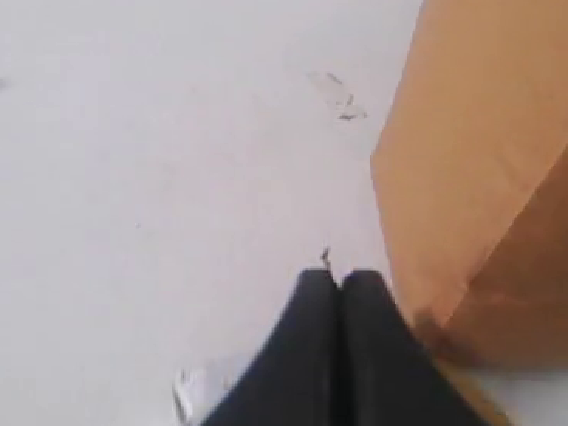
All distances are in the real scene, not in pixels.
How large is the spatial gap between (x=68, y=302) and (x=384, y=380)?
32.7 centimetres

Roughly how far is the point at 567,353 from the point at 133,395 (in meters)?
0.21

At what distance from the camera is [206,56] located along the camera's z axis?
516 mm

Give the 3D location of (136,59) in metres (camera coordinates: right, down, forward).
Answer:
(-0.097, -0.101, 0.503)

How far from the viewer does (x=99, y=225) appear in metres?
0.42

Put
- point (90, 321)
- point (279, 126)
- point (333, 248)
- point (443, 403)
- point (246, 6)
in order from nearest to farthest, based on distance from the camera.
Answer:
point (443, 403), point (90, 321), point (333, 248), point (279, 126), point (246, 6)

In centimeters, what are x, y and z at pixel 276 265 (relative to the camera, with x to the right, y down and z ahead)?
(-0.4, 2.8, 42.4)

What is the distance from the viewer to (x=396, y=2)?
0.59 metres

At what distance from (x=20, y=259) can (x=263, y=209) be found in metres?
0.13

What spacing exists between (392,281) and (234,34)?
0.716 ft

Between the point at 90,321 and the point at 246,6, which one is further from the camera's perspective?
the point at 246,6

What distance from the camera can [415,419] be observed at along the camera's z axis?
3.09 inches

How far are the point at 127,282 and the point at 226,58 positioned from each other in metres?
0.19

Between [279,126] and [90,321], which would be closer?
[90,321]

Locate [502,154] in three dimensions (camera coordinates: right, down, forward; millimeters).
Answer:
(90, -24, 310)

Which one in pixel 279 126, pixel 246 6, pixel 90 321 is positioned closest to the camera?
pixel 90 321

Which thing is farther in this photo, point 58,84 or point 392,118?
point 58,84

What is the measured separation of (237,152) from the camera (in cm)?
46.9

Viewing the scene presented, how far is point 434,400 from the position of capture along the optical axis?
8.2 cm

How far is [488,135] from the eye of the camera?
1.043 ft

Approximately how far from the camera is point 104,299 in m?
0.40

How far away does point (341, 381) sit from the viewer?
3.66 inches

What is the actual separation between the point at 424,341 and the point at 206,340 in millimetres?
109
